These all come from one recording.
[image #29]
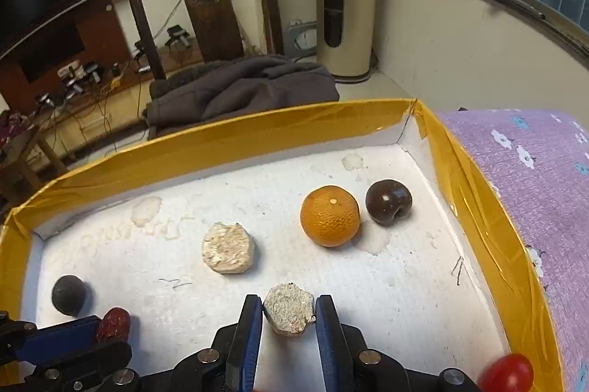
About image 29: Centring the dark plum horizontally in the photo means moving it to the left.
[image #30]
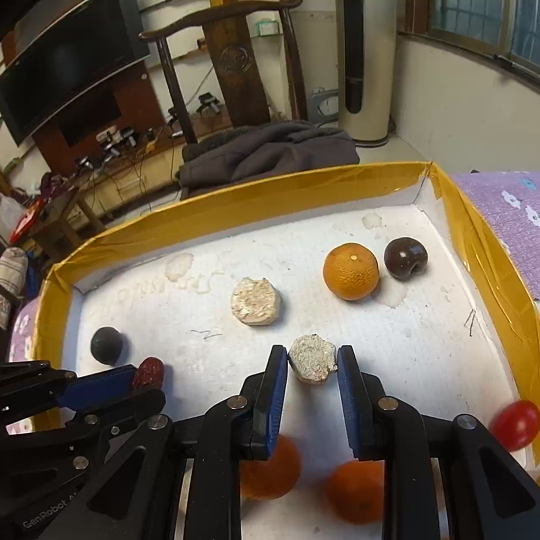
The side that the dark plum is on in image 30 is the right.
